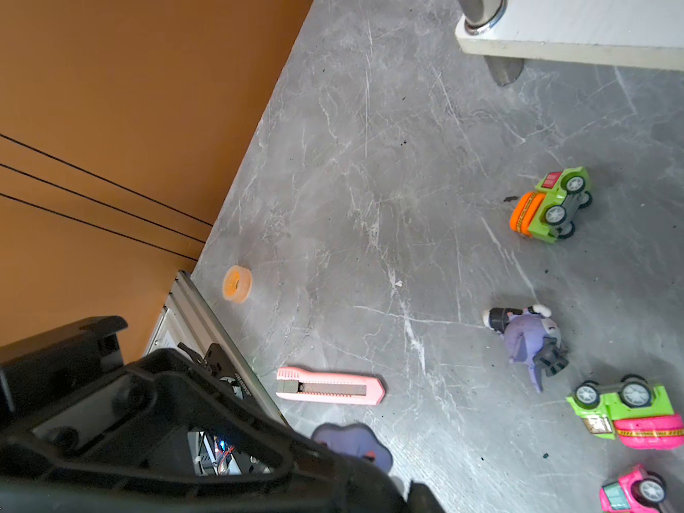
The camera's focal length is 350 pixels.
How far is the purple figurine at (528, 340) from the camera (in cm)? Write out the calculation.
True span ≈ 3.6 cm
Opposite edges: (509, 354), (555, 323)
Span in the image = √((555 − 509)² + (354 − 323)²) = 55 px
Depth = focal length × true span / span in the image = 350 × 3.6 / 55 = 22.9 cm
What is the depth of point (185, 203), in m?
0.625
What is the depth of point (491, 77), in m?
0.325
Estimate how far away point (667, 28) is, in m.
0.190
